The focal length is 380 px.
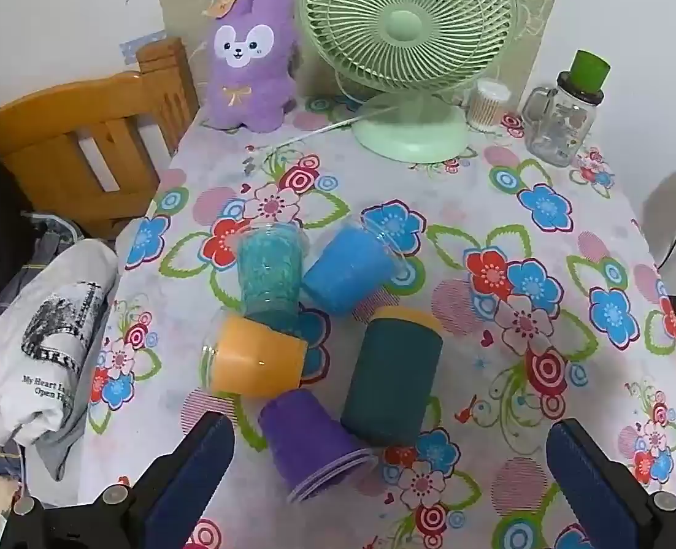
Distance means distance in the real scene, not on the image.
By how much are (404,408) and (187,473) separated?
217mm

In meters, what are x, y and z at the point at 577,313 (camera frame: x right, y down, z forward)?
(0.270, 0.041, 0.363)

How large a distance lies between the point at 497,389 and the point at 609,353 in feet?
0.50

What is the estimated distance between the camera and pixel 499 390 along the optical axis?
32.2cm

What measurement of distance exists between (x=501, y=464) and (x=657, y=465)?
0.658ft

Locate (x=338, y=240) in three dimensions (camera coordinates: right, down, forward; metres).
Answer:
(0.000, -0.032, 0.348)

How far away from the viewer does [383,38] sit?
316 millimetres

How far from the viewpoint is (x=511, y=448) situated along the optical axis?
29.1cm

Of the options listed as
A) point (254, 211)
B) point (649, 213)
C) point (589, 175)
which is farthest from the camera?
point (649, 213)

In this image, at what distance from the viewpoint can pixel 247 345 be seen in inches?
11.42

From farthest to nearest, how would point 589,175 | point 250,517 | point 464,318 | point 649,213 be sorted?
1. point 649,213
2. point 589,175
3. point 464,318
4. point 250,517

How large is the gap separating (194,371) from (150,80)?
0.47 meters

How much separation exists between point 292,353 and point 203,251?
193 mm

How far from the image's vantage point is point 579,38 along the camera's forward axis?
433 mm

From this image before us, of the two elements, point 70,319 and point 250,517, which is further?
point 70,319

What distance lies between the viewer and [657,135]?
541 mm

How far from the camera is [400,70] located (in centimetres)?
35.1

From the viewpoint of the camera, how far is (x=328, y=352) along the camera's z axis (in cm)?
35.1

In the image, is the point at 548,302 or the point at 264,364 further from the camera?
the point at 548,302

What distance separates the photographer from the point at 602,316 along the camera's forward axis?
359 mm

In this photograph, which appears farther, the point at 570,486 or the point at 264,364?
the point at 264,364

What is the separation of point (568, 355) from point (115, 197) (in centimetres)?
90.0

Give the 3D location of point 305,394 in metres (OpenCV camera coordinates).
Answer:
(-0.027, 0.093, 0.284)
